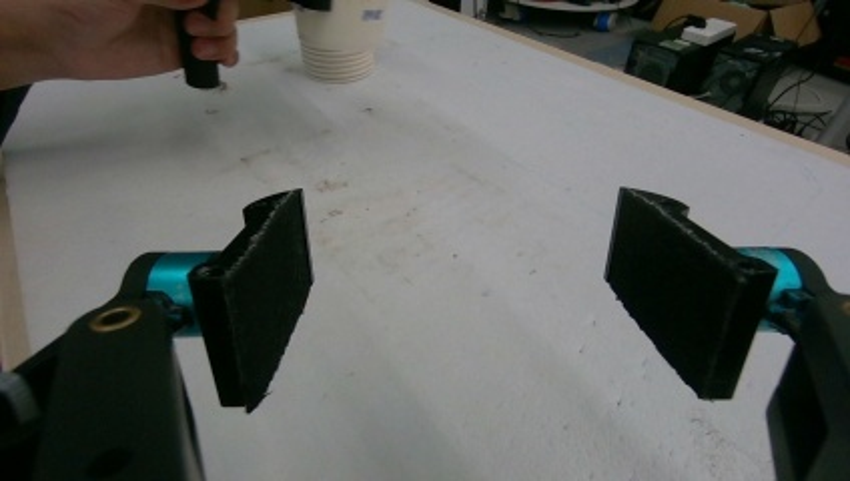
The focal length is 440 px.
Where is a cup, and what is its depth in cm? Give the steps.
Location: (337, 25)
Edge pixels: (299, 41), (379, 41)
Apparent size = 379 - 299 = 80 px
Actual size ≈ 7.7 cm
Distance from the camera = focal length * actual size / apparent size = 440 * 7.7 / 80 = 42.4 cm
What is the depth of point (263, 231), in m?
0.086
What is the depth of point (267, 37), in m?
0.515
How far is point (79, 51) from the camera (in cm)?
26.0
